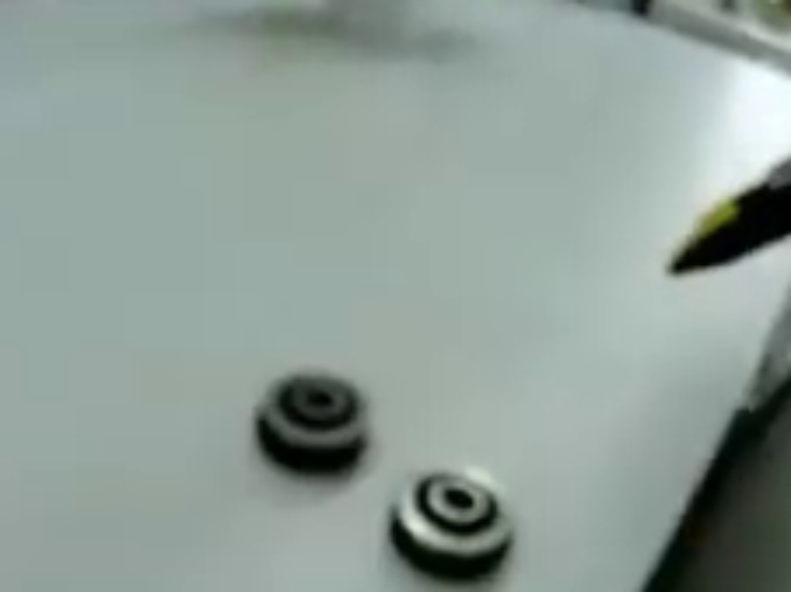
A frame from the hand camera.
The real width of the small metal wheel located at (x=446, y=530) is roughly 4.2 centimeters.
